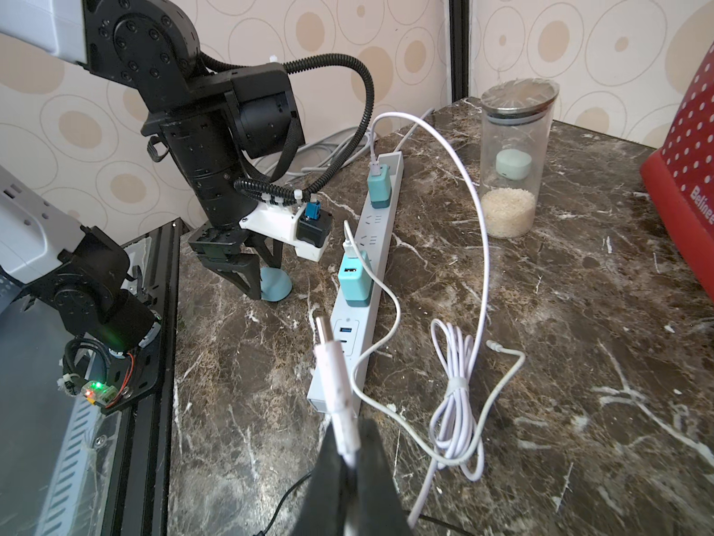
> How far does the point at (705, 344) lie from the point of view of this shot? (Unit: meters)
about 0.255 m
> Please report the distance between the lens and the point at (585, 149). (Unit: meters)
about 0.467 m
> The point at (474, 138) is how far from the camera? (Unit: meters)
about 0.572 m
